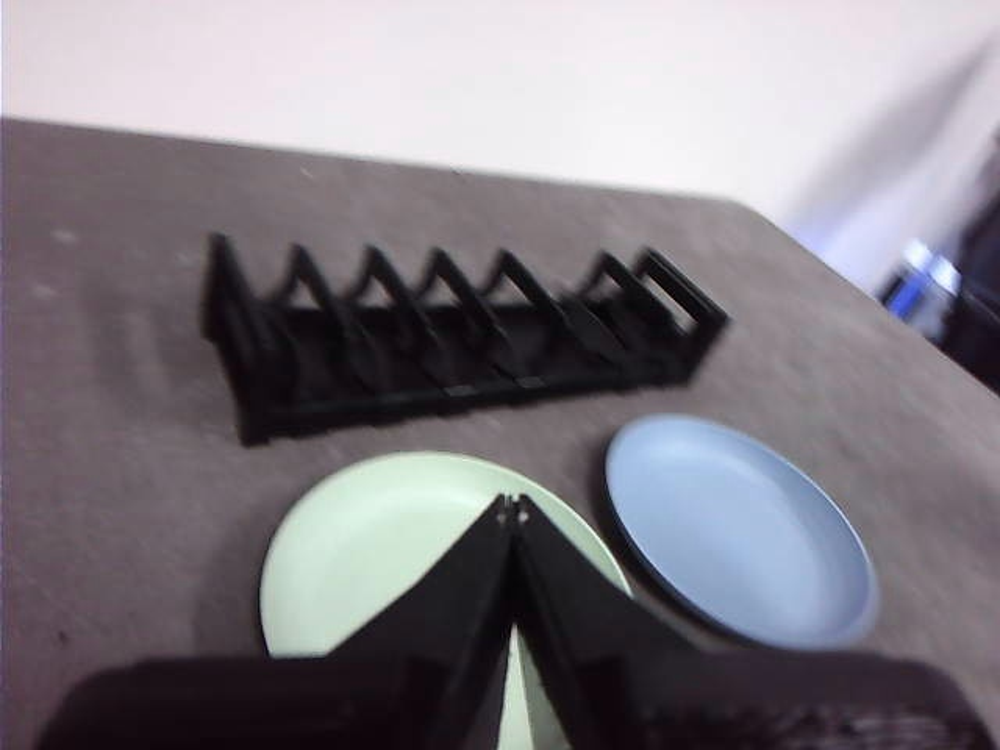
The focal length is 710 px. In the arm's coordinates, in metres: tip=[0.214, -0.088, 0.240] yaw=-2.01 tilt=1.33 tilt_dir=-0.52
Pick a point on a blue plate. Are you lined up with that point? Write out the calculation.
Blue plate: at (735, 527)
Where the gripper would land if it went straight down: below the image
Gap right in the image: about 0.248 m
Gap up in the image: about 0.269 m
Image right, in the arm's axes = (cos(yaw), sin(yaw)) = (cos(-2.01), sin(-2.01)) = (-0.425, -0.905)
Image up, in the arm's axes = (-sin(yaw), cos(yaw)) = (0.905, -0.425)
Move = gap right * image right + gap up * image up = 0.248 * (-0.425, -0.905) + 0.269 * (0.905, -0.425) = (0.138, -0.339) m
New position = tip + move = (0.214, -0.088) + (0.138, -0.339) = (0.352, -0.427) m
Distance to move = sqrt(0.138^2 + (-0.339)^2) = 0.366 m
Lined up (within 0.02 m)? 0.366 >= 0.02, so no
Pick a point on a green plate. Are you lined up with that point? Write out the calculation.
Green plate: at (375, 539)
Where the gripper would land if it went straight down: below the image
Gap right in the image: about -0.008 m
Gap up in the image: about 0.184 m
Image right, in the arm's axes = (cos(yaw), sin(yaw)) = (cos(-2.01), sin(-2.01)) = (-0.425, -0.905)
Image up, in the arm's axes = (-sin(yaw), cos(yaw)) = (0.905, -0.425)
Move = gap right * image right + gap up * image up = -0.008 * (-0.425, -0.905) + 0.184 * (0.905, -0.425) = (0.170, -0.071) m
New position = tip + move = (0.214, -0.088) + (0.170, -0.071) = (0.384, -0.159) m
Distance to move = sqrt(0.170^2 + (-0.071)^2) = 0.184 m
Lined up (within 0.02 m)? 0.184 >= 0.02, so no
